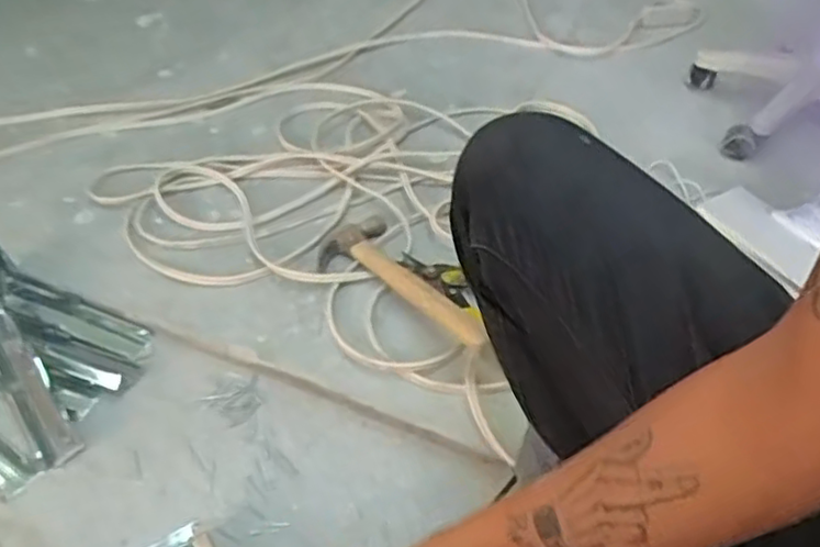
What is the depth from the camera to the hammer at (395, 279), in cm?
91.6
